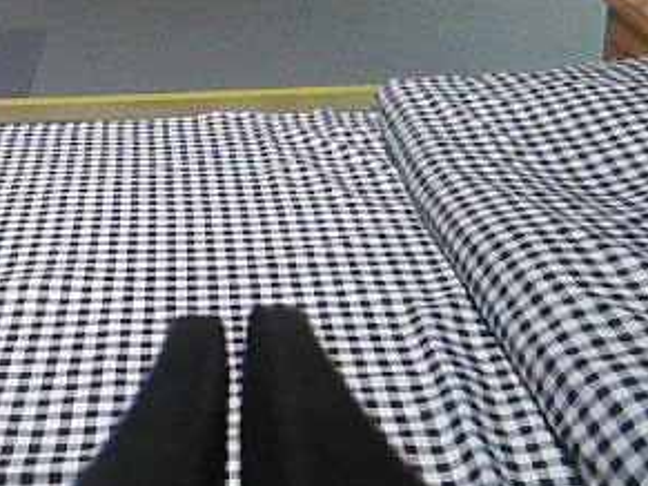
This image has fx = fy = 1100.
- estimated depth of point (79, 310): 1.04m.
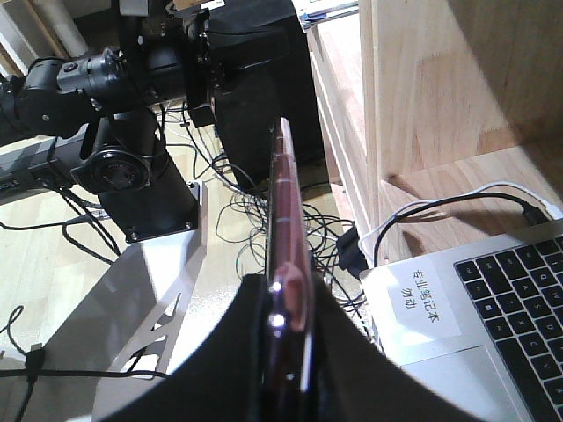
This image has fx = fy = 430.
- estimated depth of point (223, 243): 1.48m.
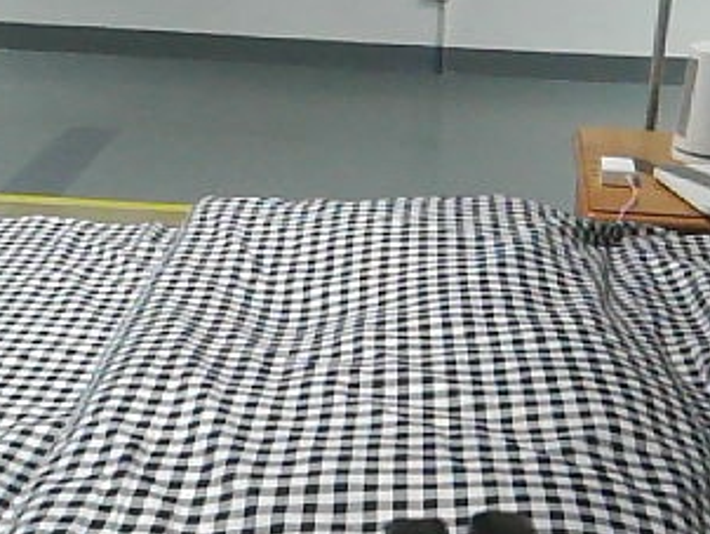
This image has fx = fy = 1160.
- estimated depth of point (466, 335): 1.05m.
